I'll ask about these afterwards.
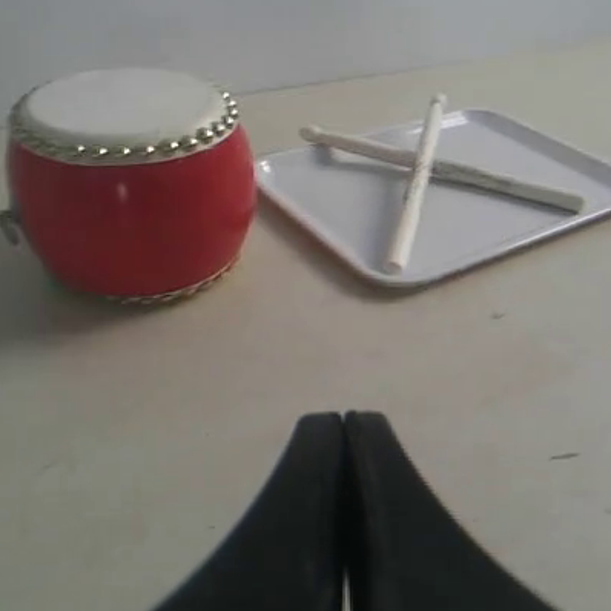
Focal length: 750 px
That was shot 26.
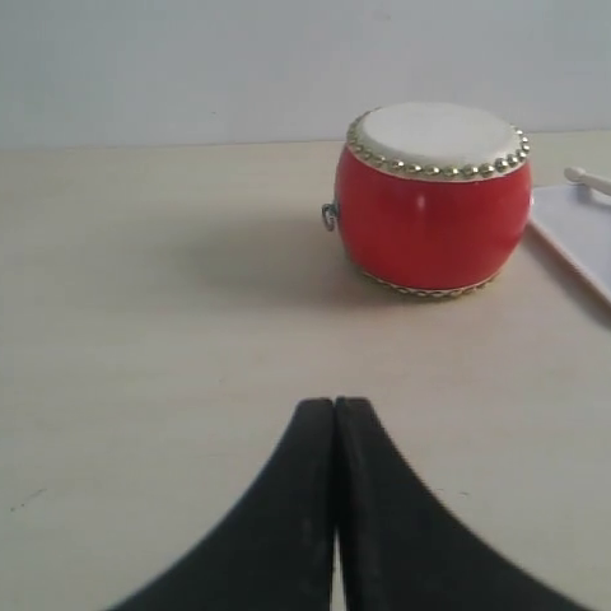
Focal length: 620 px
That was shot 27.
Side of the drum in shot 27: right.
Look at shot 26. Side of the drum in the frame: left.
